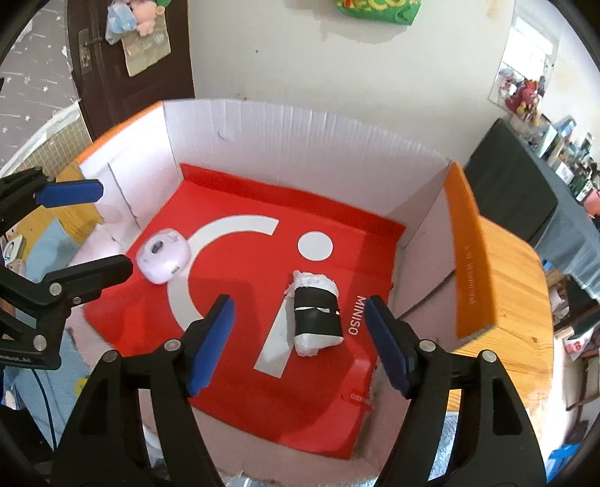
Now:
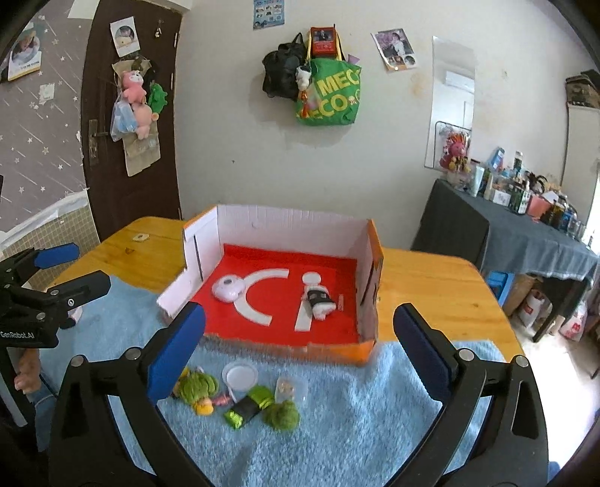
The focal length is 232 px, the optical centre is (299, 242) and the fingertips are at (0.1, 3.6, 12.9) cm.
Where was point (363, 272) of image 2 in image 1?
[418, 256]
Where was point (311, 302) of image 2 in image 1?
[296, 316]
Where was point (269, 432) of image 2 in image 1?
out of view
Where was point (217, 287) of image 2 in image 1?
[141, 256]
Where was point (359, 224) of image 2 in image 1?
[429, 164]
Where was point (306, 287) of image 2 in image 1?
[298, 274]
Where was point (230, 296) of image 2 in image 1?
[160, 275]
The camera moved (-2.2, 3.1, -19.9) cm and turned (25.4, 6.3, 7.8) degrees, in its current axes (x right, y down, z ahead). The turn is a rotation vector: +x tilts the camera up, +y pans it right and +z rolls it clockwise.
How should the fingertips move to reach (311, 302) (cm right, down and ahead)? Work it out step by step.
Match in image 1: (296, 316)
Lens distortion: small
Corrected for the turn = (296, 316) rotated by (-25.4, -6.3, -7.8) degrees = (287, 461)
Shift in y = 461 − 302 = 159 px
Pixels from centre = 461 − 242 = 219 px
Depth = (focal length × move down − pixels from centre × move ahead) ÷ shift = (232 × 3.1 − 219 × (-19.9)) ÷ 159 = (719.2 − (-4358.1)) ÷ 159 = 5077.3 ÷ 159 = 31.9 cm
Right of the camera ≈ 1.7 cm
Down from the camera ≈ 8.4 cm
From the fingertips = (right, down, depth) − fingertips = (1.7, 8.4, 31.9) − (0.1, 3.6, 12.9) = (1.6, 4.8, 19.0) cm
Would closing now pinch that exact spot? no
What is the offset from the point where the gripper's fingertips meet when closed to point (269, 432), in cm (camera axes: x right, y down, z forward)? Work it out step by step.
Match in image 1: out of view, so can't triangulate
Depth by eye ≈ 16.9 cm
Right of the camera ≈ -2.9 cm
Down from the camera ≈ 18.6 cm
From the fingertips = (right, down, depth) − fingertips = (-2.9, 18.6, 16.9) − (0.1, 3.6, 12.9) = (-3.0, 15.0, 4.0) cm
Would closing now pinch that exact spot? no
